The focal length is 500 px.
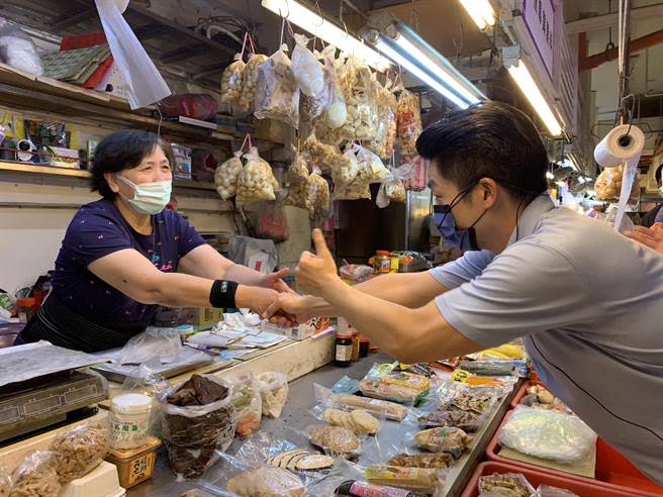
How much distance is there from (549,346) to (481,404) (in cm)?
85

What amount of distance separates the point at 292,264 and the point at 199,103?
75.9 inches

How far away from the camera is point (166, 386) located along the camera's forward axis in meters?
1.64

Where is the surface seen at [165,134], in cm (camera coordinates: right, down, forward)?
(-139, -95, 418)

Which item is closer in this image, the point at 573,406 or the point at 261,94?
the point at 573,406

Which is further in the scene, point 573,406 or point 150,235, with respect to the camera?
point 150,235

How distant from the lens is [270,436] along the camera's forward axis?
67.1 inches

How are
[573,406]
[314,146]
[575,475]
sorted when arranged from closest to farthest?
[573,406] < [575,475] < [314,146]

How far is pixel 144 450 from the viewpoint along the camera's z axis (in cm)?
134

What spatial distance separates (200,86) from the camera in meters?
4.59

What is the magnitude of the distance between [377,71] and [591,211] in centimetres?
347

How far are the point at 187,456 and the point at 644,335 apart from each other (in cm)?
124

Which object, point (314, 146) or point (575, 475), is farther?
point (314, 146)

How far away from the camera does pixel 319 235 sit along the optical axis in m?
1.43

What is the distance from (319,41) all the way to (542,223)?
9.99 feet

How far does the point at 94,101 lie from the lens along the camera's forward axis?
334cm

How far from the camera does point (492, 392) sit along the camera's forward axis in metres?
2.20

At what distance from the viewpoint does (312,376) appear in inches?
93.3

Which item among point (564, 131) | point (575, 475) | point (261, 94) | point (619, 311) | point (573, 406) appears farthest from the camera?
point (564, 131)

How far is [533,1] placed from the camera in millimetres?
2812

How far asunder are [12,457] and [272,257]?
11.5 ft

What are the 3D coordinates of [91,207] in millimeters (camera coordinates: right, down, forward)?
(-975, -166, 2025)

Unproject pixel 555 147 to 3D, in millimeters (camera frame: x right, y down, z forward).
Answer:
(3149, -1414, 7012)
